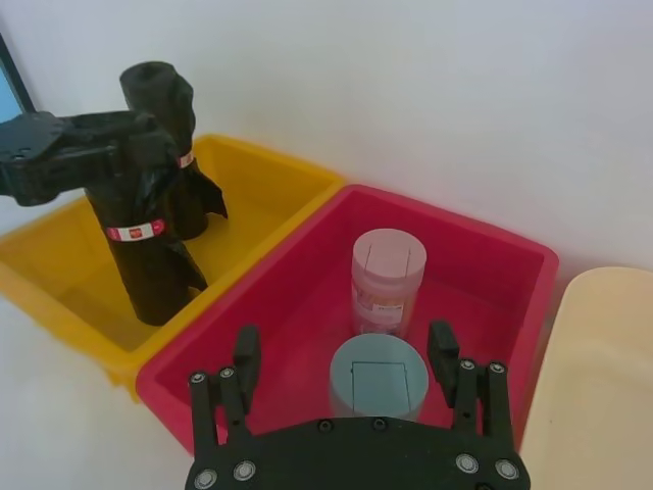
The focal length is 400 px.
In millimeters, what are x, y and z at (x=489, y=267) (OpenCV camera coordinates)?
(127, 18, 315)

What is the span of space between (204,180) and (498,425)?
1.063ft

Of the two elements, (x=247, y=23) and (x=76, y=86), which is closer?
(x=247, y=23)

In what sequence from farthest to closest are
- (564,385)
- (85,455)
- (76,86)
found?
(76,86)
(564,385)
(85,455)

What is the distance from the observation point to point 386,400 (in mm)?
187

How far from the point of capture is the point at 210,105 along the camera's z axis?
42.5cm

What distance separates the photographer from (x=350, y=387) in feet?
0.628

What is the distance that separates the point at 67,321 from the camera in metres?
0.239

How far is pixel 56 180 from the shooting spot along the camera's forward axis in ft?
0.664

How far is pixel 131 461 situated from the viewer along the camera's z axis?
0.246 m

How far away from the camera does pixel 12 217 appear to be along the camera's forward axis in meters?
0.407

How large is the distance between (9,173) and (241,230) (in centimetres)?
22.4

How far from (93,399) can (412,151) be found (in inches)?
11.75

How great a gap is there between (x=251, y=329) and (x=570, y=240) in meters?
0.251

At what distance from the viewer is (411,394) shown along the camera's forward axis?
0.621 ft

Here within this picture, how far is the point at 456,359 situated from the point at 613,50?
8.09 inches

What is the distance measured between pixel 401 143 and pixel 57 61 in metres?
0.517

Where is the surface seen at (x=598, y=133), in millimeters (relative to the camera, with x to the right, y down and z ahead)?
(172, -71, 252)

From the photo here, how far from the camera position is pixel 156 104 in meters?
0.298

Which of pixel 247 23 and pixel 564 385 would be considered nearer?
pixel 564 385

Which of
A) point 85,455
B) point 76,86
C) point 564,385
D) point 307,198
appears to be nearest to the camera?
point 85,455

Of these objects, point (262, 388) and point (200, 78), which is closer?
point (262, 388)

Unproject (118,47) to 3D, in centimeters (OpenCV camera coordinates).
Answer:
(-24.2, -22.8, 45.8)
